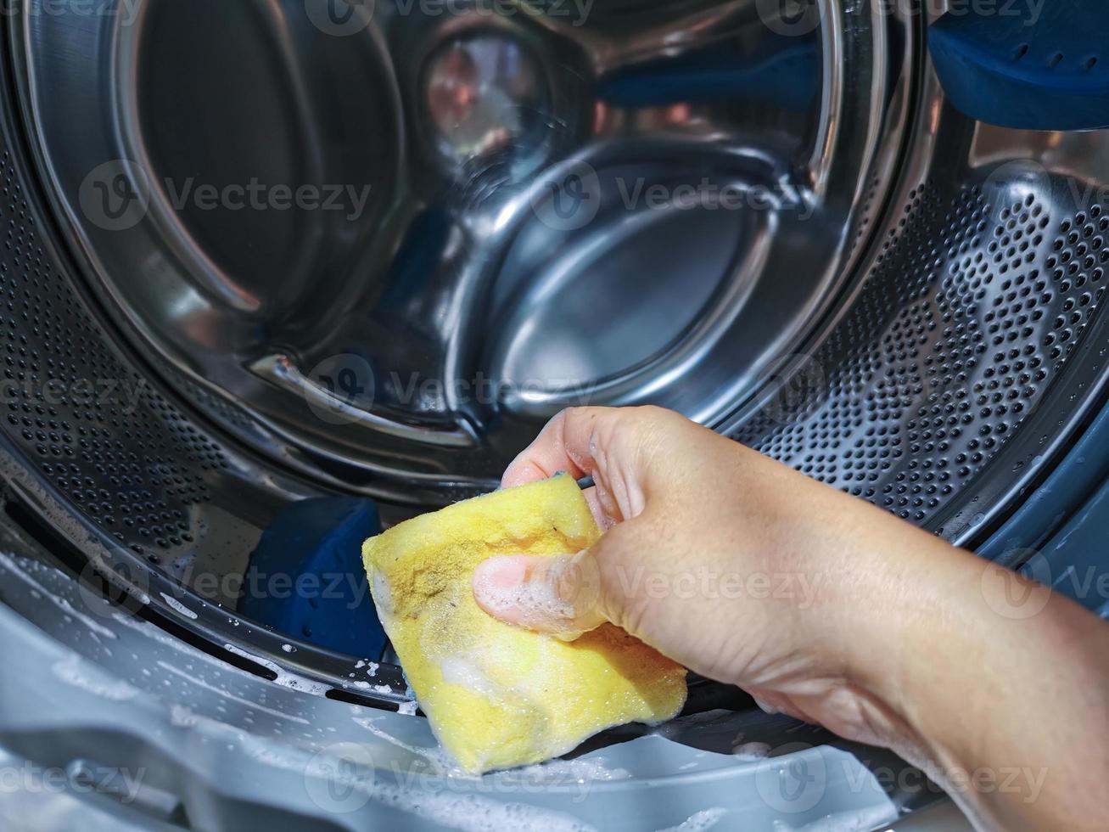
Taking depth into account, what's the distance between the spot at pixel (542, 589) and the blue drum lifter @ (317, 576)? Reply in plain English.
The distance is about 133 mm.
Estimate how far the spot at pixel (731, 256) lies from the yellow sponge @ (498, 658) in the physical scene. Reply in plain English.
Just about 308 mm.
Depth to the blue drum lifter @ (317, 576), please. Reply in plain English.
487 mm.
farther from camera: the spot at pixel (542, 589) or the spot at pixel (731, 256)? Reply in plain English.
The spot at pixel (731, 256).
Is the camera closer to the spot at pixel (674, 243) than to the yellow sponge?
no
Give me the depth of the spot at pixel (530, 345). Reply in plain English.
Depth: 652 mm.
